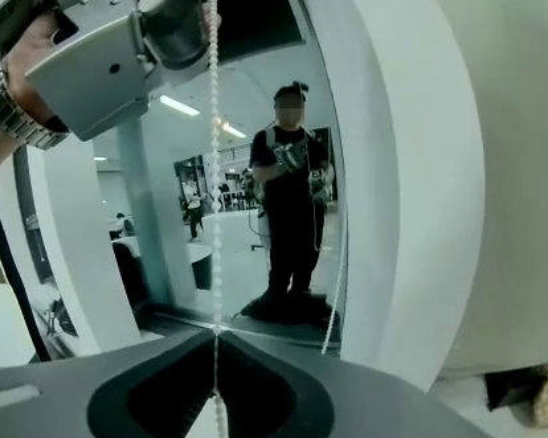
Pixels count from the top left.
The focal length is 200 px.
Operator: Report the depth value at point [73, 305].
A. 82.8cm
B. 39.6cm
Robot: B
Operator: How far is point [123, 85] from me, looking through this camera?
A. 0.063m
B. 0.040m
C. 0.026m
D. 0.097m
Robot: D
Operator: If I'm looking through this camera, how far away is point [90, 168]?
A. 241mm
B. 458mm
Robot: B
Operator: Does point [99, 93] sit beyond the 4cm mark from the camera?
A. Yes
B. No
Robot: A
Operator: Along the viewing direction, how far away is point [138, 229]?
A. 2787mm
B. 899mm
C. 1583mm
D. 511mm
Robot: B
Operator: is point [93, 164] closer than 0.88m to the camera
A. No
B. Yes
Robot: B
